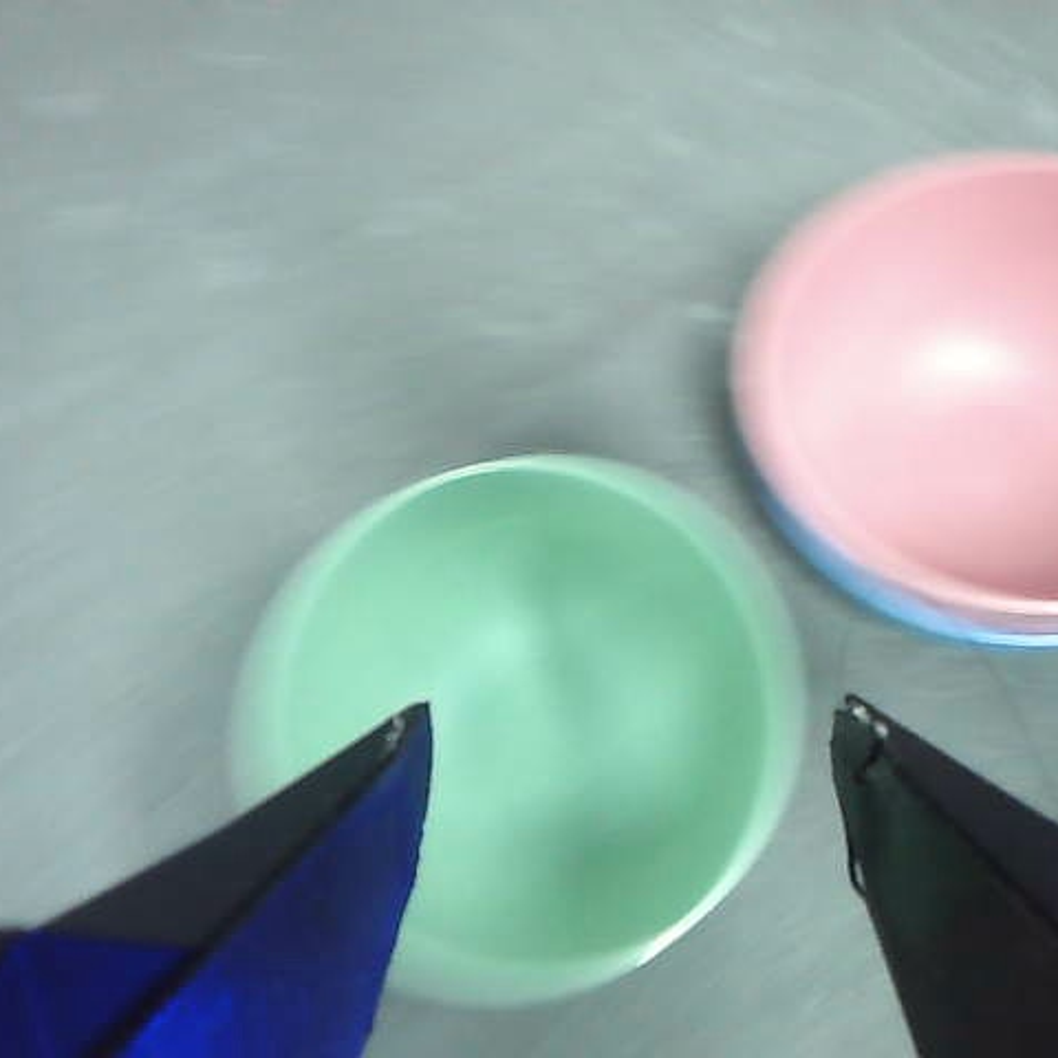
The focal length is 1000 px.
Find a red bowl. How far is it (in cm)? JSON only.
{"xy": [1026, 386], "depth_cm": 36.2}
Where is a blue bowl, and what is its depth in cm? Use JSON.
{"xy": [884, 600], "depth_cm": 31.5}
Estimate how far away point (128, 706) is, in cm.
37.2
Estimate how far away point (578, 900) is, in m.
0.29
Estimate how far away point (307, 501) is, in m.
0.40
